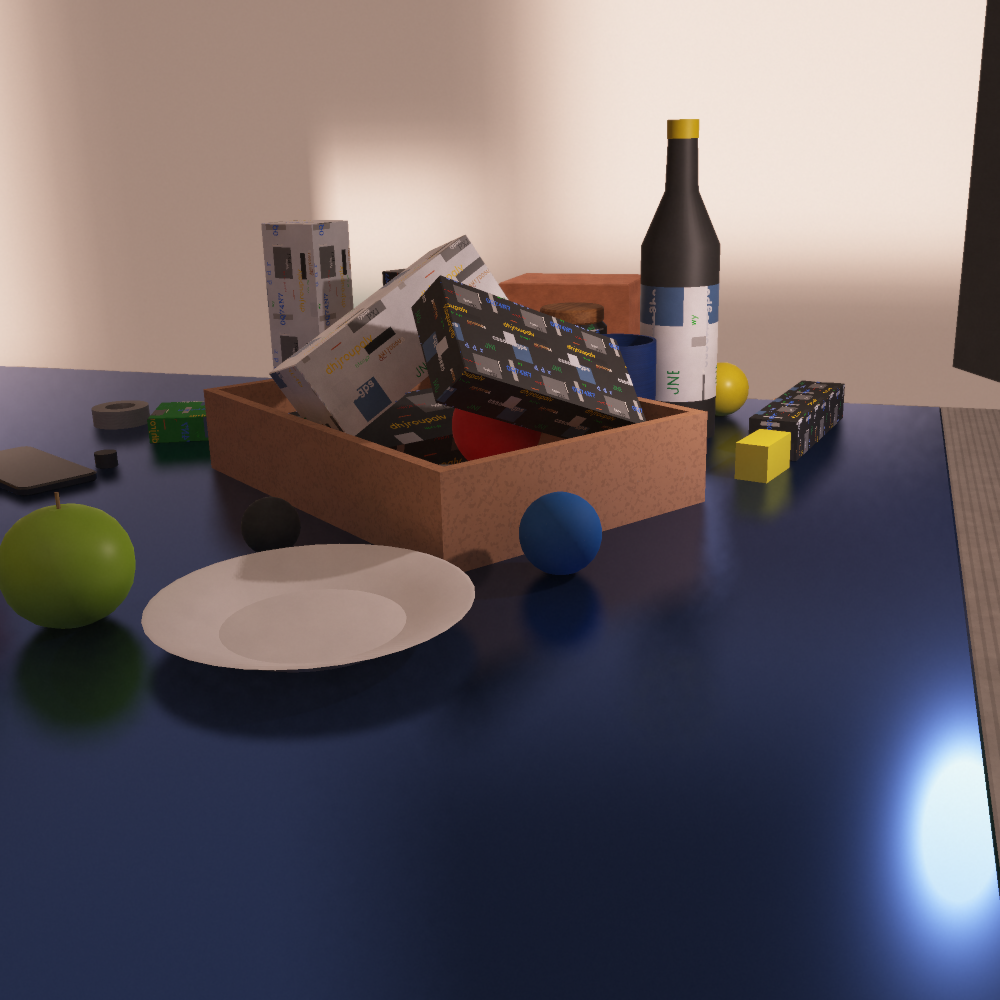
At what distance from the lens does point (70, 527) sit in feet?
2.246

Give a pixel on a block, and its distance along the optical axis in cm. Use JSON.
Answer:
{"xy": [762, 455], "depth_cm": 97.2}

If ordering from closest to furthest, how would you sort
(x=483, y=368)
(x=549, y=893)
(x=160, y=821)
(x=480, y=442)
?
(x=549, y=893)
(x=160, y=821)
(x=483, y=368)
(x=480, y=442)

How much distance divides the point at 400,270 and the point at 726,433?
0.409m

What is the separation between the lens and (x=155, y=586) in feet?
2.557

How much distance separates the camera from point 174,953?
421 millimetres

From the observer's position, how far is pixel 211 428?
105.1 cm

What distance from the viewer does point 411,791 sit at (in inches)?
20.57

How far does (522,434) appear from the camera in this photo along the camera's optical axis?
35.30 inches

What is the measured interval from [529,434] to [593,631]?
0.826 feet

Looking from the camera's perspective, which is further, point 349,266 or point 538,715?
point 349,266

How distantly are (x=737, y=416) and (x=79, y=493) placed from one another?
66.3 centimetres

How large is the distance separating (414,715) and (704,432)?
417 mm

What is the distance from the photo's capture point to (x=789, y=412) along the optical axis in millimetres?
1062

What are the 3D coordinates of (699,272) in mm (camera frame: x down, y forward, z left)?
(-214, 1072, -188)

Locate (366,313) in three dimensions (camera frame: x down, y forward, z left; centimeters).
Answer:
(-14.8, 90.6, 10.6)

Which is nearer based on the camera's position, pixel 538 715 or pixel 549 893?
pixel 549 893

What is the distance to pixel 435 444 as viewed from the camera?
3.303 feet

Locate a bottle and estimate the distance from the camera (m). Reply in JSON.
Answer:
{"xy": [682, 281], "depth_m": 1.073}
